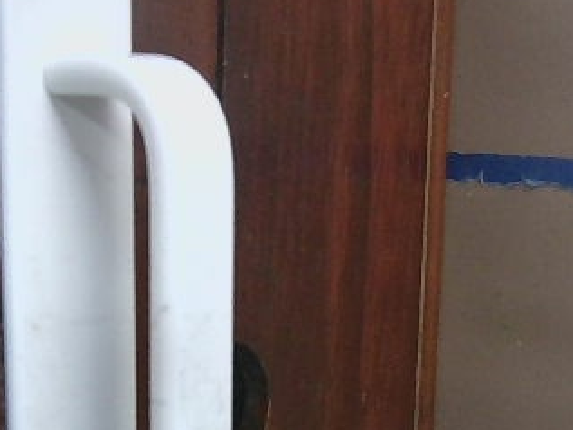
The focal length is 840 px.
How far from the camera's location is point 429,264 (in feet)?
0.903

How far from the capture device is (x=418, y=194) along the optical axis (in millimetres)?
265

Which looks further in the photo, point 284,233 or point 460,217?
point 460,217

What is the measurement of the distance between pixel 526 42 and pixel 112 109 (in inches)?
6.19

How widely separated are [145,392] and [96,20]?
2.83 inches

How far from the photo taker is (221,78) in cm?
18.4

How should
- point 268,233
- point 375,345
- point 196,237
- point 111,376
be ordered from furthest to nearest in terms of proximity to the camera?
point 375,345, point 268,233, point 111,376, point 196,237

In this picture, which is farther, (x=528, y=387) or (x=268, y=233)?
(x=528, y=387)

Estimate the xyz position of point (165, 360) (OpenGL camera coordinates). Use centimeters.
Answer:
(-1.9, -2.3, -12.9)

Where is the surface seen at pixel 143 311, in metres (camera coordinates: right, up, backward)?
(-0.028, -0.019, -0.163)

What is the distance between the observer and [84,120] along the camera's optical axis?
14.5 centimetres

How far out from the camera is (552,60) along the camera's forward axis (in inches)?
10.18

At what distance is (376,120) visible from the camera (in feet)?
0.789

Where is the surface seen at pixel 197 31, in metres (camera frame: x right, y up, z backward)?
(-0.019, 0.038, -0.176)

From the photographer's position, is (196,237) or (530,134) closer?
(196,237)

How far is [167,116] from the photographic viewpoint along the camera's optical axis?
0.126m

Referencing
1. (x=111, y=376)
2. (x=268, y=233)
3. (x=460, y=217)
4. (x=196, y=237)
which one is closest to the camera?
(x=196, y=237)

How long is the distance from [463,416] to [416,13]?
133 mm

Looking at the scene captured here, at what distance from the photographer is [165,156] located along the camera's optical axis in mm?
125

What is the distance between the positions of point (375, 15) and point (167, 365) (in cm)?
13.8

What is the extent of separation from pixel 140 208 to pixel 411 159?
120 millimetres

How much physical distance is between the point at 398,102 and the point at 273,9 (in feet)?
0.216

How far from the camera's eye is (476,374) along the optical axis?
0.921ft
